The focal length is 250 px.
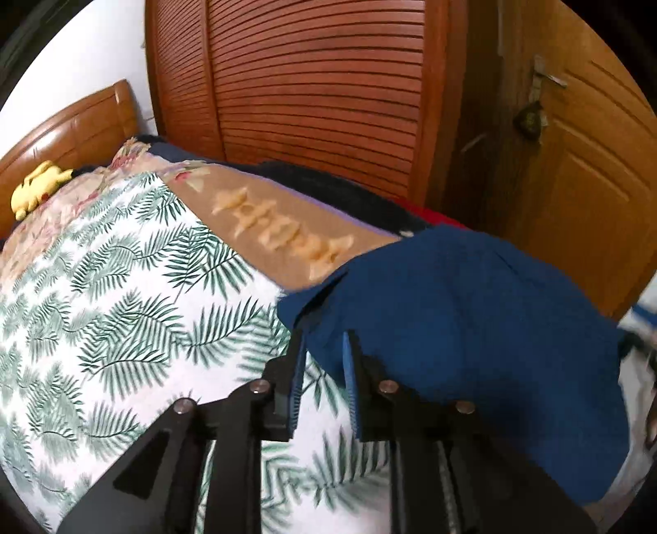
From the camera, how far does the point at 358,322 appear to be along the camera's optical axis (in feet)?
0.621

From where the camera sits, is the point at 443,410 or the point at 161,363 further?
the point at 161,363

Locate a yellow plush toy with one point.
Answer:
(37, 185)

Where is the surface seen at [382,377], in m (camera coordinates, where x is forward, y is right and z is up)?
(0.087, 0.021, -0.039)

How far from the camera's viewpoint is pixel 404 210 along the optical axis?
1.275 feet

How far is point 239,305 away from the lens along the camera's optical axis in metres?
0.288

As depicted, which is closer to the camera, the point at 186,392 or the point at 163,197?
the point at 186,392

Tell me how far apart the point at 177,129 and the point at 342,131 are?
970 mm

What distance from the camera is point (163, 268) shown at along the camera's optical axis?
0.333 meters

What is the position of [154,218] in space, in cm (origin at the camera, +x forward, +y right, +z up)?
(38.9, -32.7, 10.4)

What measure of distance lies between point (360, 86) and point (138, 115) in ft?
5.382

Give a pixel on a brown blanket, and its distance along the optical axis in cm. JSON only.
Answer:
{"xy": [288, 230], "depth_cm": 35.1}

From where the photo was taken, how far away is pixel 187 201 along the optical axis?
1.318 feet

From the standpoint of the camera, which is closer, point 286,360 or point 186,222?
point 286,360

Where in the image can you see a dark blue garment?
(472, 321)

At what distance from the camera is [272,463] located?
178 millimetres

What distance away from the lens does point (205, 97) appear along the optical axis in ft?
2.081

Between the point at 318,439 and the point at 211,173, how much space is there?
497 mm

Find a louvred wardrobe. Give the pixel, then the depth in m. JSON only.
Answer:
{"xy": [308, 90], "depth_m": 0.413}

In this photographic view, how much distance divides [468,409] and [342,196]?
1.242 ft

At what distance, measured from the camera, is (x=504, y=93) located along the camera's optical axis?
476mm

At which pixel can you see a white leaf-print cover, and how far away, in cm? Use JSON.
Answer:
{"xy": [123, 308], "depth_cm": 29.3}

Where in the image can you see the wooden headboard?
(70,136)
